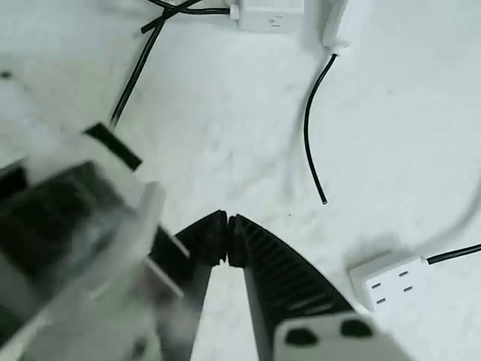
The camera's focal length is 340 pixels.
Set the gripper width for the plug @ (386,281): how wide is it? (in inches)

1.4 in.

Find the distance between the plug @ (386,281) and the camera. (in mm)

258 mm.

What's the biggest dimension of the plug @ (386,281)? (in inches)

2.2 in.

